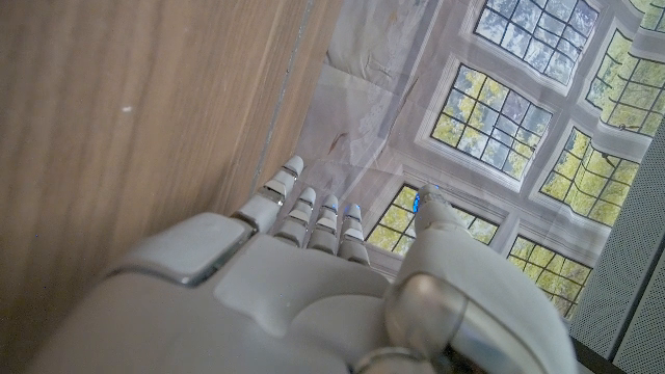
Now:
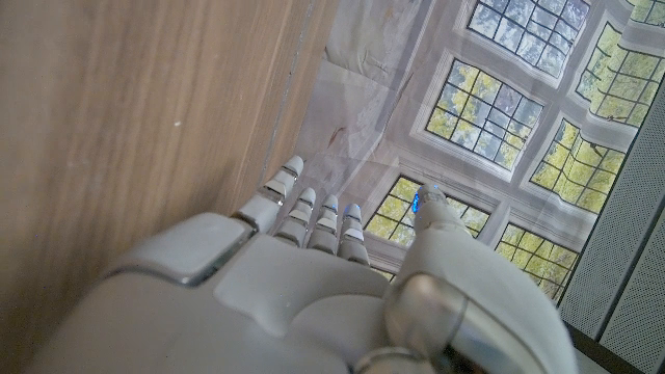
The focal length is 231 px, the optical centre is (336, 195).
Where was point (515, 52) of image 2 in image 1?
[523, 58]
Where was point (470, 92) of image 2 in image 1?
[477, 99]
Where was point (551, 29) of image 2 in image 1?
[558, 36]
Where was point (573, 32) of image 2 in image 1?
[581, 39]
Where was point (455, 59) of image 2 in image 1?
[462, 64]
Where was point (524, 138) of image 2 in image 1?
[533, 147]
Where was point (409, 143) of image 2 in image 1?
[414, 151]
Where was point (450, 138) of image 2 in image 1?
[456, 146]
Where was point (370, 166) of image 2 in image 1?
[372, 174]
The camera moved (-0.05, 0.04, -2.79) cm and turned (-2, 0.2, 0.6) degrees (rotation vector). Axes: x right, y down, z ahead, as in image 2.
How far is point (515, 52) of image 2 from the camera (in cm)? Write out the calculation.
In image 1: (523, 58)
Lens distortion: small, but non-square pixels can throw off triangulation
Depth ~ 54.9 cm
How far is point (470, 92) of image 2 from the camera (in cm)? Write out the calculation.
In image 1: (477, 99)
Lens distortion: small, but non-square pixels can throw off triangulation
Depth ~ 55.3 cm
